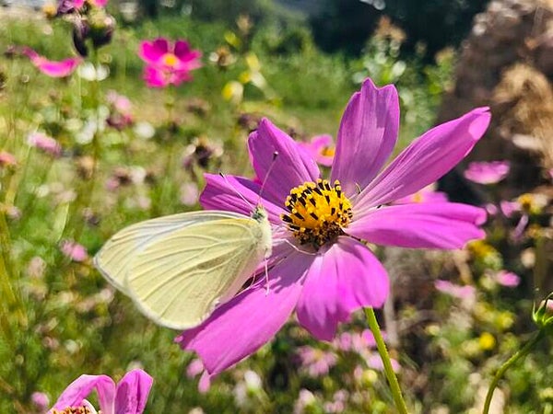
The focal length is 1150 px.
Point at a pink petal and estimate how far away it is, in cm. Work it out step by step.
Location: (419, 224)
Edges: (347, 226), (484, 221)
Size in the image = √((484 − 347)² + (226 − 221)²) = 137 px
Real size ≈ 2.2 cm
Depth = focal length × real size / size in the image = 1150 × 2.2 / 137 = 18.5 cm
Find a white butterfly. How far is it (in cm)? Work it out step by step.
Location: (186, 261)
Edges: (109, 280), (271, 241)
Size in the image = √((271 − 109)² + (280 − 241)²) = 167 px
Real size ≈ 3.1 cm
Depth = focal length × real size / size in the image = 1150 × 3.1 / 167 = 21.3 cm
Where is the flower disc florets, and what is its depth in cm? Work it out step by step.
Location: (317, 212)
Edges: (289, 229), (344, 195)
Size in the image = √((344 − 289)² + (229 − 195)²) = 65 px
Real size ≈ 1.2 cm
Depth = focal length × real size / size in the image = 1150 × 1.2 / 65 = 21.2 cm
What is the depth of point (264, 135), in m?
0.226
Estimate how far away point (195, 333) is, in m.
0.188
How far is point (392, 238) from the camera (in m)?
0.188
